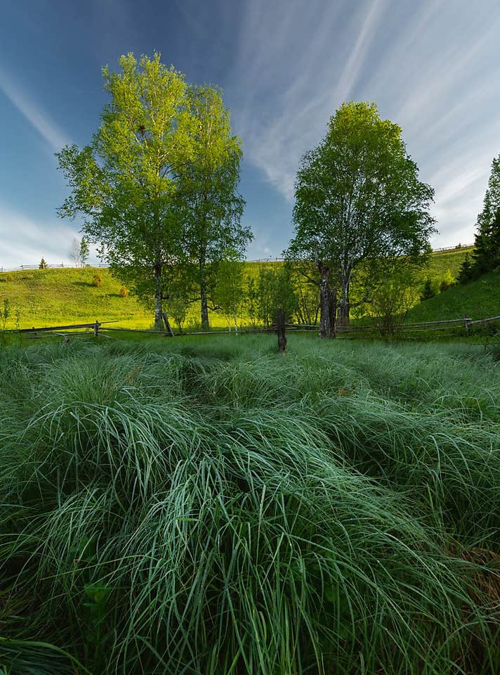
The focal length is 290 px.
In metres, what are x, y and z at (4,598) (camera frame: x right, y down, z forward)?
(-1.07, 1.13, 1.43)

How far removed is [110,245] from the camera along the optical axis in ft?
50.7

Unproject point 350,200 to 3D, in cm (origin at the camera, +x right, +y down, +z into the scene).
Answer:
(591, -810, 1563)

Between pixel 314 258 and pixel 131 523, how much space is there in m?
16.9

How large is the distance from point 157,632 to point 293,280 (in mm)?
18738

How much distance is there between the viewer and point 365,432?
229 centimetres

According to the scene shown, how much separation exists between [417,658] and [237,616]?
67 cm

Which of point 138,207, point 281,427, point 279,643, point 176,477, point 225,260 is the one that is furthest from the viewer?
point 225,260

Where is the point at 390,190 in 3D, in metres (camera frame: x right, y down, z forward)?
(7.89, -8.35, 14.91)

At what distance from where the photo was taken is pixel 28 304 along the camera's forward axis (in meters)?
32.9

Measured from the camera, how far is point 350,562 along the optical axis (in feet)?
4.08

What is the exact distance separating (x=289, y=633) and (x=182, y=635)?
0.40 metres

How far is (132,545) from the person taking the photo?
1.42 meters

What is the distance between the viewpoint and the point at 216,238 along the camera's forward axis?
1751 cm

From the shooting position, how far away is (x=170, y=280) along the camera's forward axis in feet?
56.9

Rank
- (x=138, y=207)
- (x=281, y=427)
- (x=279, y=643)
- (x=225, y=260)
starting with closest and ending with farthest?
(x=279, y=643) → (x=281, y=427) → (x=138, y=207) → (x=225, y=260)

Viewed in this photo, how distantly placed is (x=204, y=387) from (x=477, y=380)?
361 centimetres

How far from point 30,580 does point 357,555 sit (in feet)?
4.90

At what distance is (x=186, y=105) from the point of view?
16.8 meters

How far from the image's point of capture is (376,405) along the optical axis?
251 centimetres

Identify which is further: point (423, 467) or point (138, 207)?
point (138, 207)

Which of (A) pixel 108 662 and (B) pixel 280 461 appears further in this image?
(B) pixel 280 461

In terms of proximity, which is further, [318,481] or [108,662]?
[318,481]
